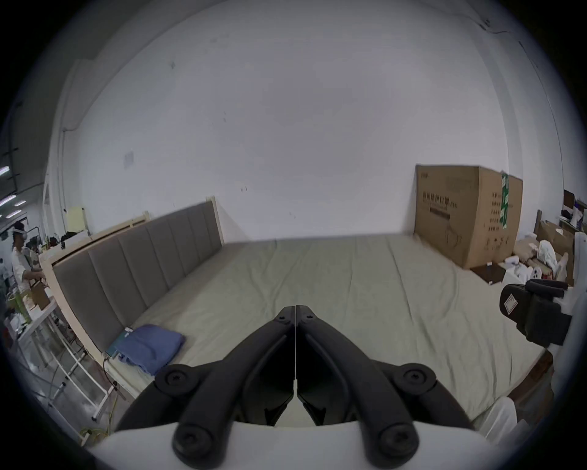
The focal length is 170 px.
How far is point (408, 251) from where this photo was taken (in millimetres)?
841

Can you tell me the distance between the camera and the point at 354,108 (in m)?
0.910

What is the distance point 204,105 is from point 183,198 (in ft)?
2.584

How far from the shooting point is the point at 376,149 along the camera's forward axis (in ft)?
3.249

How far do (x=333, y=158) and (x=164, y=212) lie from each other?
1520 millimetres

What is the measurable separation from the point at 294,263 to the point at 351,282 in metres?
0.313

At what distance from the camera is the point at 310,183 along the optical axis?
113.0cm

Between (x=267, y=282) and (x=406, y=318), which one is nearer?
(x=406, y=318)

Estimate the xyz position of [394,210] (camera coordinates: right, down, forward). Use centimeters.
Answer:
(72.5, -18.2, 111.4)

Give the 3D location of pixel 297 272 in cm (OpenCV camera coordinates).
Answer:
(1.7, 17.1, 79.3)

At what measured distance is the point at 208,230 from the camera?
1.113 m

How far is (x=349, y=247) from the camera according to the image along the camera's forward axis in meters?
1.000

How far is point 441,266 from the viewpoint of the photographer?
644 millimetres

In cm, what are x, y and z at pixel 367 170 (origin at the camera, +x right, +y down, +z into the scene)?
(49.7, -44.1, 105.0)

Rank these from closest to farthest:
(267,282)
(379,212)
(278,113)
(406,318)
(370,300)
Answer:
(406,318) < (370,300) < (267,282) < (278,113) < (379,212)

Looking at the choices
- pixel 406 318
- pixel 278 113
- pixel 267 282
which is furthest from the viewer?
pixel 278 113

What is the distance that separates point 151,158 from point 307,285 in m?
1.737

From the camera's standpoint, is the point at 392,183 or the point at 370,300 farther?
the point at 392,183

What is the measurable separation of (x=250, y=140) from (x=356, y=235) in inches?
39.34

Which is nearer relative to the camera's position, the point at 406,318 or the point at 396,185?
the point at 406,318

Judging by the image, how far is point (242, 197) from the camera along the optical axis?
47.72 inches

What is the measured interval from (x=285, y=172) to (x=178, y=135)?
99.7 centimetres

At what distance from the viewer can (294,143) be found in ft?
3.440
